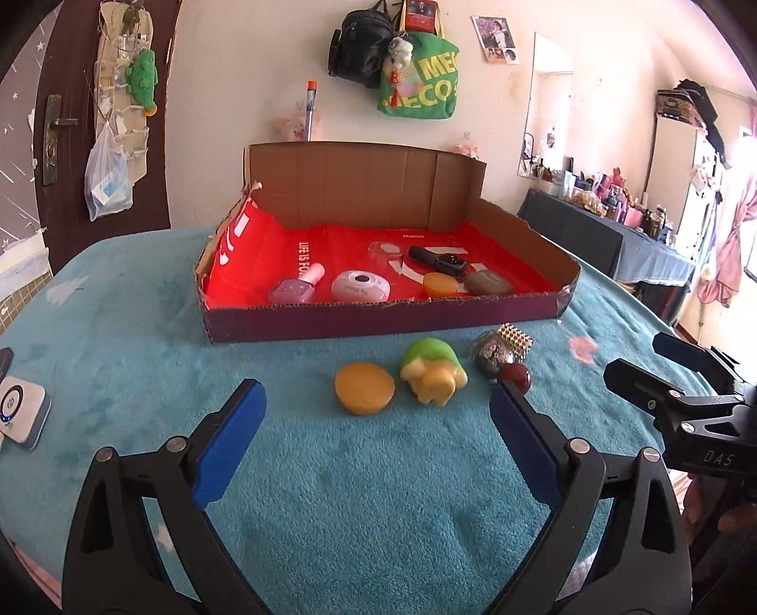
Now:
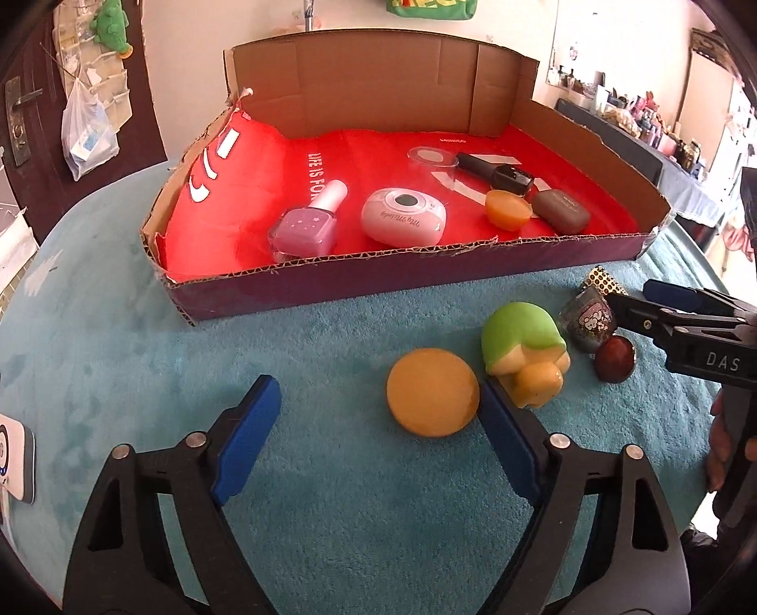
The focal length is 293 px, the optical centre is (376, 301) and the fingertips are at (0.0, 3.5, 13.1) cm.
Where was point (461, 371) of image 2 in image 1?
[382, 376]
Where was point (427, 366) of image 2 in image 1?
[360, 371]
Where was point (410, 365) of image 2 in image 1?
[349, 370]
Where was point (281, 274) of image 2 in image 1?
[278, 313]
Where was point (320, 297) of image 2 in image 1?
[300, 336]
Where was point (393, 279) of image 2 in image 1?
[347, 325]
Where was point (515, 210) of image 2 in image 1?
[444, 286]
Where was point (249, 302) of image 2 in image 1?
[254, 333]
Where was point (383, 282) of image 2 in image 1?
[341, 328]
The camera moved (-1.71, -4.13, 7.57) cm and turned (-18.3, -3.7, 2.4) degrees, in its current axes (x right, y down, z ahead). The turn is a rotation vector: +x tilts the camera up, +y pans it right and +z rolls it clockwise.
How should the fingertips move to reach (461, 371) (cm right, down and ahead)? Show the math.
In image 1: (382, 376)
Lens distortion: small
With the camera's turn undone = (382, 376) rotated by (18.3, 3.7, -2.4) degrees = (402, 280)
Shift in y = 280 − 371 = -91 px
Pixels from centre = 280 − 301 = -21 px
Depth = (focal length × move down − pixels from centre × move ahead) ÷ shift = (293 × (-4.13) − (-21) × 7.57) ÷ (-91) = (-1210.09 − (-158.97)) ÷ (-91) = -1051.12 ÷ (-91) = 11.6 cm
Right of the camera ≈ 3.5 cm
Down from the camera ≈ 2.9 cm
Offset = (right, down, depth) − fingertips = (3.5, 2.9, 11.6) − (0.0, 3.5, 13.1) = (3.5, -0.6, -1.5) cm
Between the fingers? maybe
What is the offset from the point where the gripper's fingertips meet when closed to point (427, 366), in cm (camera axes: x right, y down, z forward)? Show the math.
In image 1: (360, 371)
Lens distortion: small
With the camera's turn undone = (360, 371) rotated by (18.3, 3.7, -2.4) degrees = (380, 276)
Shift in y = 276 − 366 = -90 px
Pixels from centre = 276 − 301 = -25 px
Depth = (focal length × move down − pixels from centre × move ahead) ÷ shift = (293 × (-4.13) − (-25) × 7.57) ÷ (-90) = (-1210.09 − (-189.25)) ÷ (-90) = -1020.84 ÷ (-90) = 11.3 cm
Right of the camera = (x − centre x) × depth ÷ focal length = (427 − 376) × 11.3 ÷ 293 = 2.0 cm
Down from the camera = (y − centre y) × depth ÷ focal length = (366 − 301) × 11.3 ÷ 293 = 2.5 cm
Offset = (right, down, depth) − fingertips = (2.0, 2.5, 11.3) − (0.0, 3.5, 13.1) = (2.0, -1.0, -1.8) cm
Between the fingers? maybe
